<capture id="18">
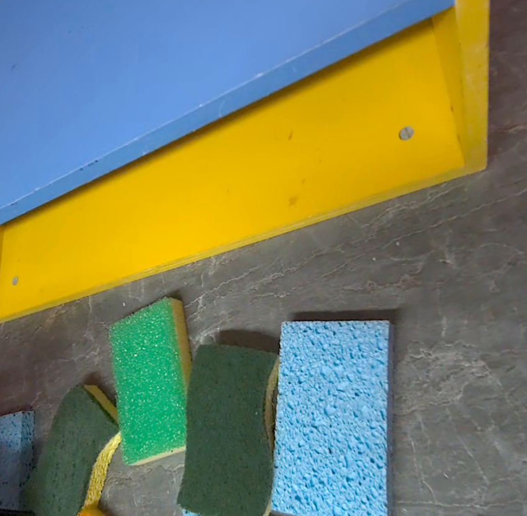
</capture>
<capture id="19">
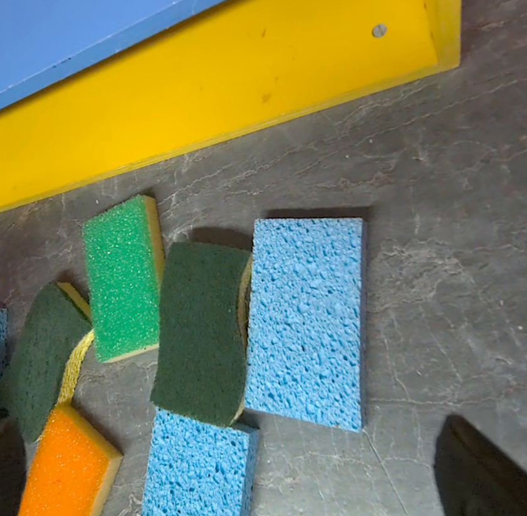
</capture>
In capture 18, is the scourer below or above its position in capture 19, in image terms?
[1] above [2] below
2
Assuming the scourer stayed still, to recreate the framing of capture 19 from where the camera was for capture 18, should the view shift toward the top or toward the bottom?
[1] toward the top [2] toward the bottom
2
